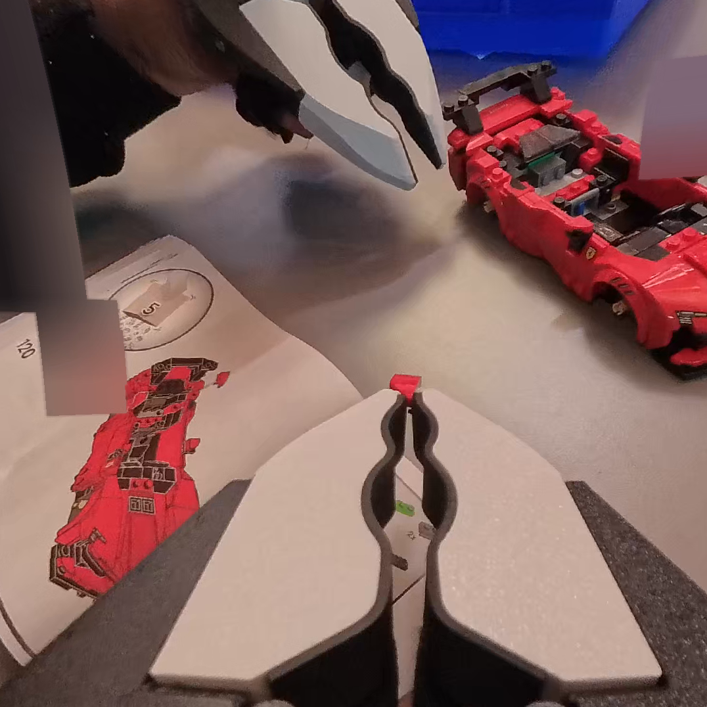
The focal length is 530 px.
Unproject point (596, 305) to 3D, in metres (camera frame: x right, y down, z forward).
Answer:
(0.103, -0.019, 0.216)

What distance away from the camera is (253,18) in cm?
23.9

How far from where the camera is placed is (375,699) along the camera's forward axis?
0.13m

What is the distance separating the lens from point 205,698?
59 mm

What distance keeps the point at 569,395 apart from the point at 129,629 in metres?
0.16

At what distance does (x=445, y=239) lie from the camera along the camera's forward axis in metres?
0.27

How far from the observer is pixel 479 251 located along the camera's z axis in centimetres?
25.6

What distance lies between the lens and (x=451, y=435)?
105 millimetres

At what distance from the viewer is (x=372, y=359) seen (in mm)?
224

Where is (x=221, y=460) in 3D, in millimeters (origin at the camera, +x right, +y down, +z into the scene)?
(-41, 36, 176)

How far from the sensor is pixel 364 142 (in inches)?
9.55

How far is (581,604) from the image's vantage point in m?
0.07

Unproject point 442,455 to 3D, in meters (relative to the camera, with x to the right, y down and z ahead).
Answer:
(0.018, 0.020, 0.099)
